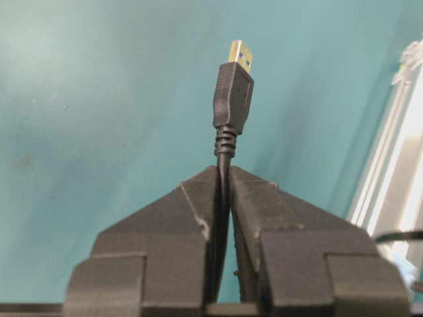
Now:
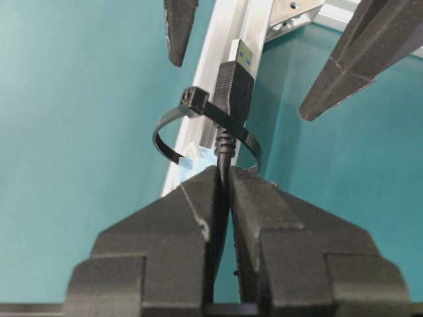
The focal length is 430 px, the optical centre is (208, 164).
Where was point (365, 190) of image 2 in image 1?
out of view
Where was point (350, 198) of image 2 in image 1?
out of view
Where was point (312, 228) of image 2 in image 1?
on the gripper
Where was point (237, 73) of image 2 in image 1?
moved
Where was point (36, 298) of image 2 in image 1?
out of view
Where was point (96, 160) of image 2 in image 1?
hidden
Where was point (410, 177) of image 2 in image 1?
out of view
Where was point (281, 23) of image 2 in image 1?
out of view
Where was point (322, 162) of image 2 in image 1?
out of view
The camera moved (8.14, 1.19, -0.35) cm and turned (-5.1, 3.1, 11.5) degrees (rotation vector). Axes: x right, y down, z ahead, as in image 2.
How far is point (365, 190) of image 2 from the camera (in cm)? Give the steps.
Match in image 1: out of view, so can't triangulate
Depth ≈ 24.1 cm
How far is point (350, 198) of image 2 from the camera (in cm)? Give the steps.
Match in image 1: out of view, so can't triangulate
Depth ≈ 23.8 cm
